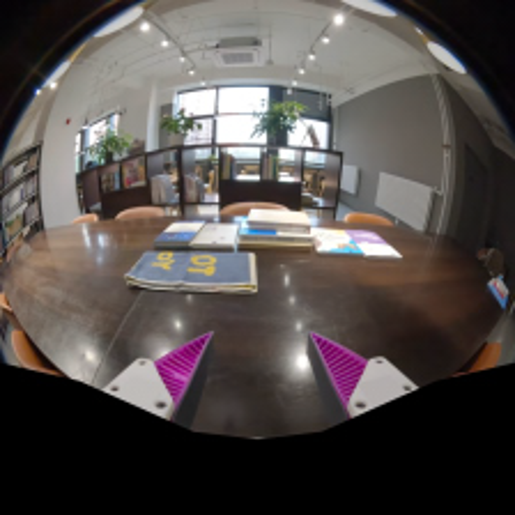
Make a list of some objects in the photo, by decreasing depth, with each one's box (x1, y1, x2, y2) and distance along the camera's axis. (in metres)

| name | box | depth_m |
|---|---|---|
| white radiator | [340, 166, 359, 195] | 4.359 |
| white radiator | [375, 172, 435, 232] | 2.296 |
| green potted plant | [161, 108, 202, 147] | 1.611 |
| green potted plant | [90, 129, 133, 163] | 1.468 |
| green potted plant | [251, 101, 306, 143] | 1.458 |
| brown chair | [343, 212, 393, 225] | 1.103 |
| brown chair | [221, 202, 290, 216] | 1.092 |
| brown chair | [115, 207, 166, 221] | 1.072 |
| book | [310, 228, 363, 258] | 0.738 |
| book | [347, 230, 402, 260] | 0.737 |
| book | [191, 223, 239, 251] | 0.737 |
| book | [246, 209, 310, 235] | 0.710 |
| book | [154, 221, 205, 251] | 0.702 |
| book | [124, 251, 258, 294] | 0.531 |

